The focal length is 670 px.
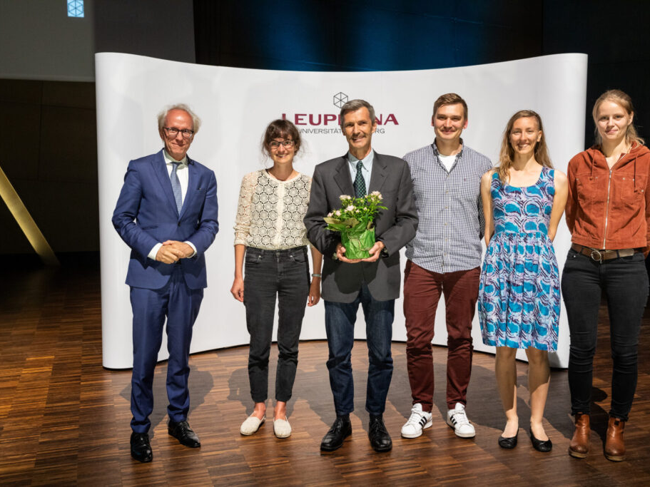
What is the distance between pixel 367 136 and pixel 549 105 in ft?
6.58

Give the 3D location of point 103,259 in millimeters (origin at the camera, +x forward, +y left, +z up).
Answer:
(4808, 1568, -116)

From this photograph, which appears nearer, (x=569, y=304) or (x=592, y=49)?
(x=569, y=304)

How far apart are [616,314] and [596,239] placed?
1.21 ft

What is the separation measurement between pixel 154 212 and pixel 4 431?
1.60 meters

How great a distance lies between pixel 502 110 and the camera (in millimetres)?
5094

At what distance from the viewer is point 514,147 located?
3.26 metres

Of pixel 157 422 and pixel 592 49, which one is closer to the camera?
pixel 157 422

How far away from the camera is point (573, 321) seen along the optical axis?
128 inches

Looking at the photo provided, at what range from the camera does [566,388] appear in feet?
14.5

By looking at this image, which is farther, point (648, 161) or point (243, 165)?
point (243, 165)

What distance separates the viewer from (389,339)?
343 centimetres

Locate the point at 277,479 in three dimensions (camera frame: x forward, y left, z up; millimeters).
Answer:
(3119, 220, -1090)

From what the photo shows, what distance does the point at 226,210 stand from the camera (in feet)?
17.4

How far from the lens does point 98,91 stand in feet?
15.2

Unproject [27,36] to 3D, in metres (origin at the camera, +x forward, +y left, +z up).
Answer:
(7.01, 3.06, 2.13)

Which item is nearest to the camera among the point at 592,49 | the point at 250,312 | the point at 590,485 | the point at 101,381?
the point at 590,485

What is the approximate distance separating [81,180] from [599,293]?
10.2 m

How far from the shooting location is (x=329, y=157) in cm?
553

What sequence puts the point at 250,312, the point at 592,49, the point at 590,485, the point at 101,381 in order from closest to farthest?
the point at 590,485
the point at 250,312
the point at 101,381
the point at 592,49

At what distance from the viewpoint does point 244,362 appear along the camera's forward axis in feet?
16.9

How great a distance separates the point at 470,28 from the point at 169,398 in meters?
8.64

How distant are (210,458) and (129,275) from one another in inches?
39.2
